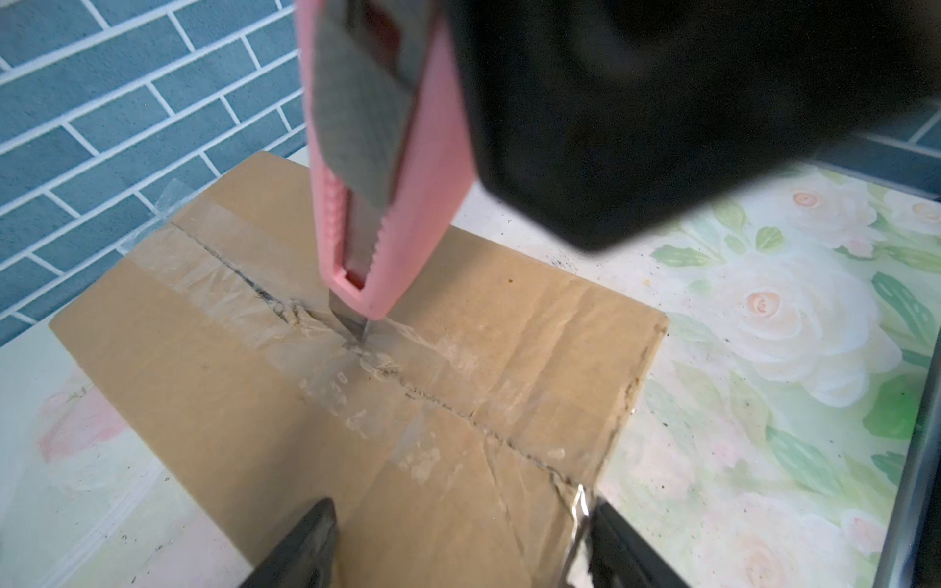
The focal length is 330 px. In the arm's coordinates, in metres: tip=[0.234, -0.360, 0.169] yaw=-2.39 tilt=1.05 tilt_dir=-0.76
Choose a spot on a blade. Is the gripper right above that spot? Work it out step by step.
Blade: at (348, 324)
Where the gripper would land: (454, 513)
Gap right in the picture ≈ -0.040 m
Gap up in the picture ≈ 0.059 m
Picture right, in the arm's axes = (cos(yaw), sin(yaw)) = (cos(-2.39), sin(-2.39)) = (-0.731, -0.683)
Picture up, in the arm's axes = (-sin(yaw), cos(yaw)) = (0.683, -0.731)
Move = gap right × picture right + gap up × picture up = -0.040 × (-0.731, -0.683) + 0.059 × (0.683, -0.731) = (0.070, -0.016) m
New position = tip + move = (0.234, -0.360) + (0.070, -0.016) = (0.304, -0.376) m
Length of the move = √(0.070² + (-0.016)²) = 0.072 m
Lined up (within 0.02 m)? 0.072 ≥ 0.02, so no
